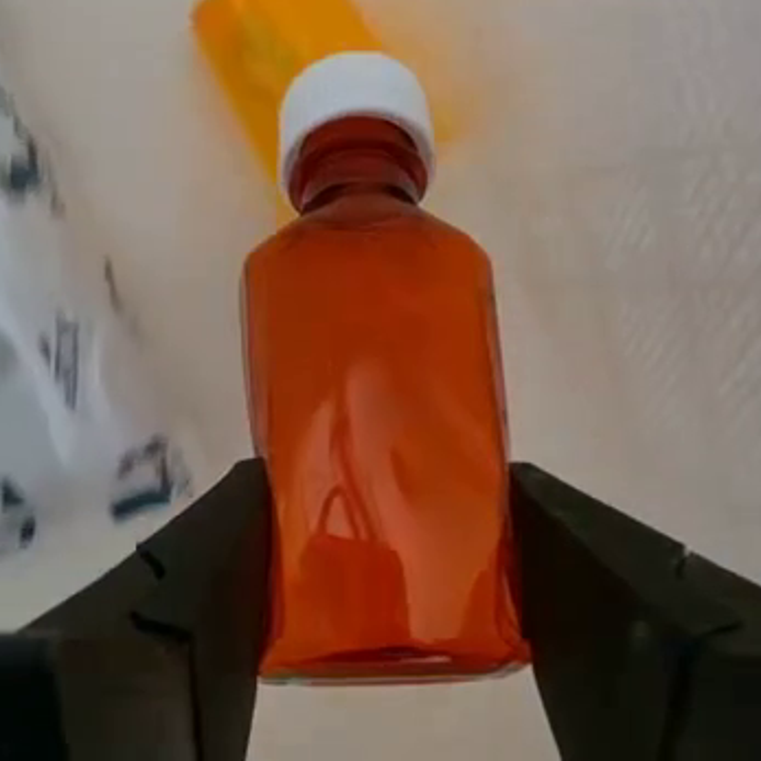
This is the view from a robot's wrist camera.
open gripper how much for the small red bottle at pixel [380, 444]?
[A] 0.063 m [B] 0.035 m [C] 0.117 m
[B] 0.035 m
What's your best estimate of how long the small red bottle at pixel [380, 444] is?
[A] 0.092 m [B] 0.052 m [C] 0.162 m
[A] 0.092 m
